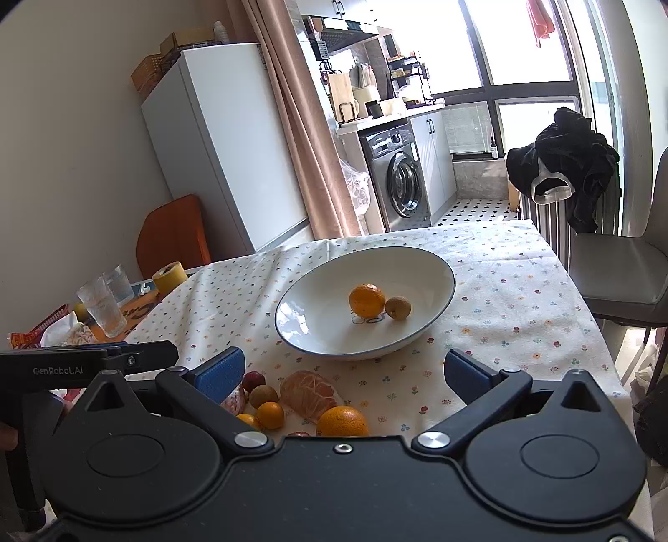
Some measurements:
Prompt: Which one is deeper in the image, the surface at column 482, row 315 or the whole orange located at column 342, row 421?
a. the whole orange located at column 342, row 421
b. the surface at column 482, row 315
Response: b.

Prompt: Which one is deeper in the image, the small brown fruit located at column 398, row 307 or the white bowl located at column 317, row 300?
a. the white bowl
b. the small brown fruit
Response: a.

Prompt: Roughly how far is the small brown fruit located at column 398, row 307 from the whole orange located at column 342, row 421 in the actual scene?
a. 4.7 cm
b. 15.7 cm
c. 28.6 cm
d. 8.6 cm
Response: b.

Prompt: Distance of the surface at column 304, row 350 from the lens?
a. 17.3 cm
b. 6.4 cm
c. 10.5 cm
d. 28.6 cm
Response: d.

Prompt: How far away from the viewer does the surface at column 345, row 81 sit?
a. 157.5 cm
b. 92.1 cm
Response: a.

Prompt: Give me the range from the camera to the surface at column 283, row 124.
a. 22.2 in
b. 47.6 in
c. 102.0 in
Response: b.

